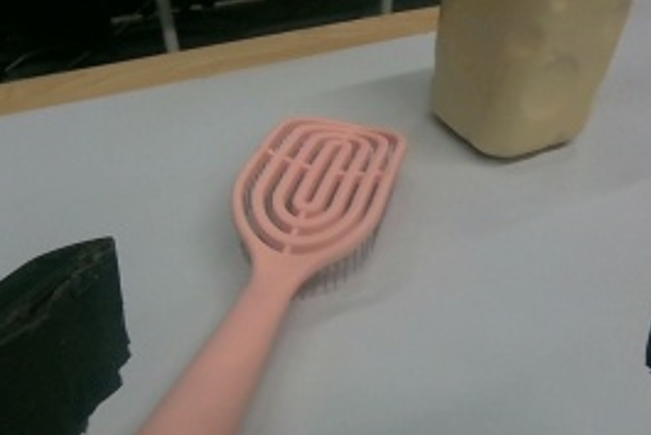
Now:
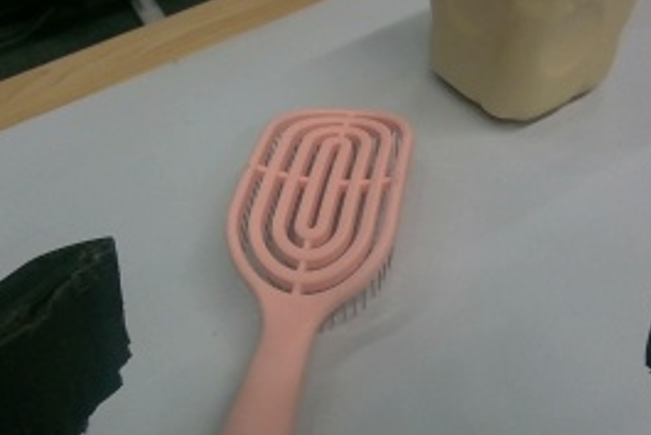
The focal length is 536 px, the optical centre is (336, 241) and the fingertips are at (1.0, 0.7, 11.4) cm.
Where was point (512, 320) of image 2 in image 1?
[482, 308]
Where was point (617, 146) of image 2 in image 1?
[588, 187]
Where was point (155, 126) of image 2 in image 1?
[177, 125]
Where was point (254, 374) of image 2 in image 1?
[237, 309]
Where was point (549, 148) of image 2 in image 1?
[529, 182]
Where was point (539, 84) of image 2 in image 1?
[522, 123]
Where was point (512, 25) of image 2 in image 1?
[502, 66]
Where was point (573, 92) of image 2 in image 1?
[552, 139]
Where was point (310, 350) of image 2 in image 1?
[291, 306]
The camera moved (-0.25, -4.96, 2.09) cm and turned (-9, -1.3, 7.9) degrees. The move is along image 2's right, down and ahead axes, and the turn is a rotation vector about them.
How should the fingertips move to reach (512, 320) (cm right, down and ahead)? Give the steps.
In image 1: (482, 308)
Lens distortion: small
With the camera's turn undone = (482, 308) rotated by (9, 1.3, -7.9) degrees = (497, 202)
Disparity in y = 202 - 320 = -118 px
Pixels from centre = 202 - 241 = -39 px
Depth = (focal length * move down - pixels from centre * move ahead) / disparity = (536 * (-4.96) - (-39) * 2.09) / (-118) = (-2658.56 - (-81.51)) / (-118) = -2577.05 / (-118) = 21.8 cm
Right of the camera = (x - centre x) * depth / focal length = (512 - 336) * 21.8 / 536 = 7.2 cm
Down from the camera = (y - centre y) * depth / focal length = (320 - 241) * 21.8 / 536 = 3.2 cm
Offset = (right, down, depth) - fingertips = (7.2, 3.2, 21.8) - (1.0, 0.7, 11.4) = (6.2, 2.5, 10.4) cm
Is that point where the fingertips would close? no
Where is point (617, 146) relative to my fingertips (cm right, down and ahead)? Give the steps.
In image 1: (588, 187)
Lens distortion: small
With the camera's turn undone = (588, 187) rotated by (9, 1.3, -7.9) degrees = (596, 62)
Disparity in y = 62 - 146 = -84 px
Pixels from centre = 62 - 241 = -179 px
Depth = (focal length * move down - pixels from centre * move ahead) / disparity = (536 * (-4.96) - (-179) * 2.09) / (-84) = (-2658.56 - (-374.11)) / (-84) = -2284.45 / (-84) = 27.2 cm
Right of the camera = (x - centre x) * depth / focal length = (617 - 336) * 27.2 / 536 = 14.3 cm
Down from the camera = (y - centre y) * depth / focal length = (146 - 241) * 27.2 / 536 = -4.8 cm
Offset = (right, down, depth) - fingertips = (14.3, -4.8, 27.2) - (1.0, 0.7, 11.4) = (13.3, -5.5, 15.8) cm
Is that point where the fingertips would close? no
